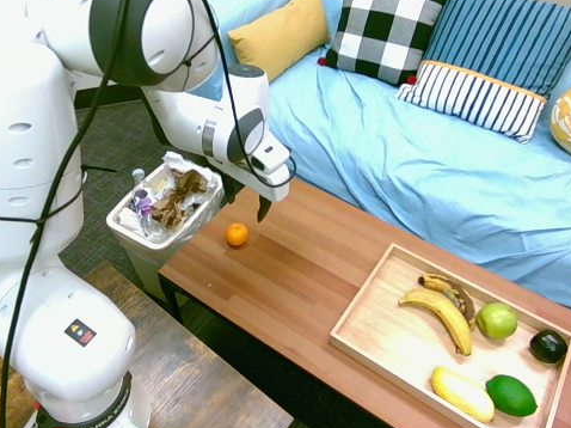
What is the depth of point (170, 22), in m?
0.389
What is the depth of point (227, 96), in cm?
80.6
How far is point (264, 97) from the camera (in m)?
0.841
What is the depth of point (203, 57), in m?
0.555
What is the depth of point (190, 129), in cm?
79.9
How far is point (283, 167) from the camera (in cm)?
92.9
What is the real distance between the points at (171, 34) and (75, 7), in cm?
8.0
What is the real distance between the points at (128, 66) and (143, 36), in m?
0.027
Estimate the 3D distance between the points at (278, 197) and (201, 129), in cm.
23.4
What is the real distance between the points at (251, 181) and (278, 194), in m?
0.071
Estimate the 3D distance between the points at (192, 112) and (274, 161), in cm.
18.5
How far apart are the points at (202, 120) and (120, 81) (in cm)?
39.7
